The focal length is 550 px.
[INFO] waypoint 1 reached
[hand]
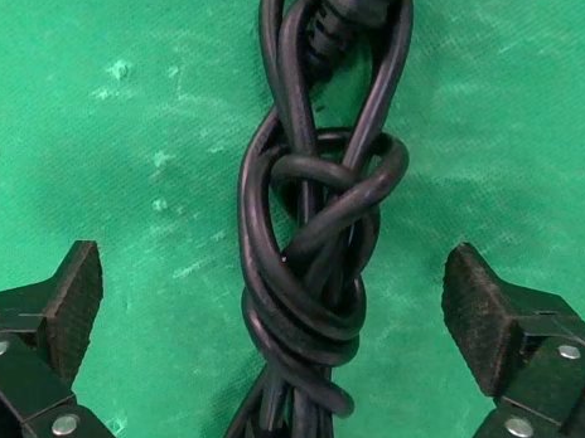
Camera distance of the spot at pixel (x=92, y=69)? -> About 5.6 in from the camera.
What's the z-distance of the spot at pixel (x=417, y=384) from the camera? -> 6.5 in from the camera.
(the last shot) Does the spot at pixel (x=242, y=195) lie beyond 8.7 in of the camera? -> no
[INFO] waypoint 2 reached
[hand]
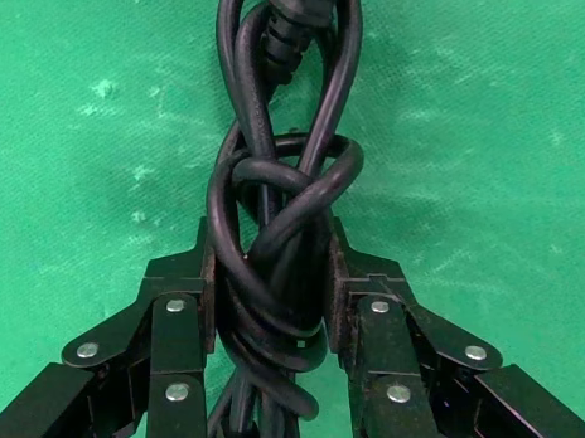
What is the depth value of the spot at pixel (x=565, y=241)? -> Somewhere near 6.5 in.
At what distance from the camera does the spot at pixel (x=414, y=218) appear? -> It's roughly 6.4 in from the lens.
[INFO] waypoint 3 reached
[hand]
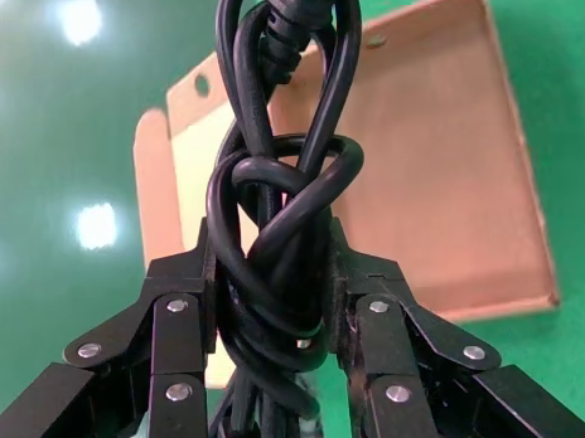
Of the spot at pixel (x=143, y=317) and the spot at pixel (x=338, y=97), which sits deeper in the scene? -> Farther: the spot at pixel (x=338, y=97)
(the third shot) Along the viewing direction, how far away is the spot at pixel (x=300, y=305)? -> Close to 5.8 in.
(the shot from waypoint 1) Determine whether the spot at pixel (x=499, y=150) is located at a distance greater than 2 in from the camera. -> yes
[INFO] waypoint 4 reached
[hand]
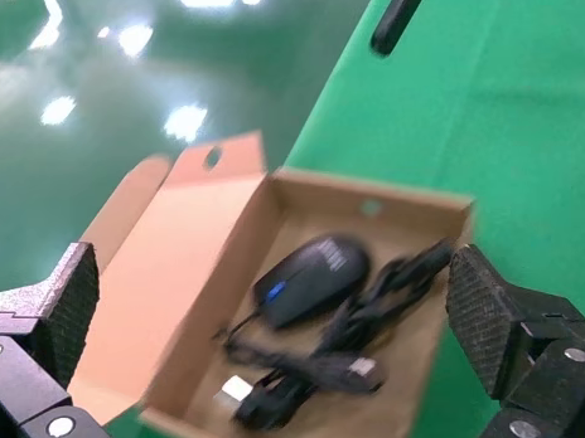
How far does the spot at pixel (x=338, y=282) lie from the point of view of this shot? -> Somewhere near 17.3 in.
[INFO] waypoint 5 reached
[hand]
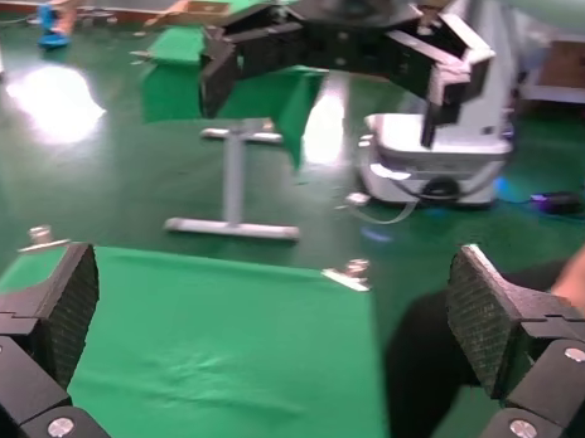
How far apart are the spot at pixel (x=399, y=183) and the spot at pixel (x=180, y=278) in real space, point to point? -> That's roughly 59.2 in.
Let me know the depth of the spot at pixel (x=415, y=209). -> Somewhere near 93.1 in.
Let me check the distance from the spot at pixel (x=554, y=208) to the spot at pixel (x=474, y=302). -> About 97.6 in.
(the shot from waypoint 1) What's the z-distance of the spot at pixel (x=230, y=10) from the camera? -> 5.5 in from the camera.
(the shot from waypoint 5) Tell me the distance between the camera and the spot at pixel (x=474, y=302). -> 5.7 in or so.
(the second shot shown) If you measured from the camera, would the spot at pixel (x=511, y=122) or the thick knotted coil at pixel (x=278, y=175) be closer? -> The thick knotted coil at pixel (x=278, y=175) is closer.
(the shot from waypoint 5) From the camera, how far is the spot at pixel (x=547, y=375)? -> 4.0 in or so.
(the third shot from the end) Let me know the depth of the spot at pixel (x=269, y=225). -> I'd say 5.4 in.
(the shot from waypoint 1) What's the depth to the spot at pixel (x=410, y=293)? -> I'd estimate 6.3 in.
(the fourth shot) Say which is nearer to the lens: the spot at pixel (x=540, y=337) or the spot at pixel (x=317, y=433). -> Should be the spot at pixel (x=540, y=337).
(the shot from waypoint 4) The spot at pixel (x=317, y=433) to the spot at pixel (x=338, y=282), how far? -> The distance is about 4.5 in.
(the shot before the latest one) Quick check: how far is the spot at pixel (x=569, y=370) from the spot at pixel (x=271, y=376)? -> Roughly 12.9 in.
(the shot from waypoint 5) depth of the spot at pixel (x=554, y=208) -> The camera is 94.4 in from the spot at pixel (x=554, y=208).
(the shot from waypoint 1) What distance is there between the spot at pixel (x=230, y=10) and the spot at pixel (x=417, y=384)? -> My estimate is 4.7 in.
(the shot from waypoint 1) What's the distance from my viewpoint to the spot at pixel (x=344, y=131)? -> It's 5.5 in away.
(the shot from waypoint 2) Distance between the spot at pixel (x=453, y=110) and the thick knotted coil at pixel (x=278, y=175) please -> Close to 2.2 in.
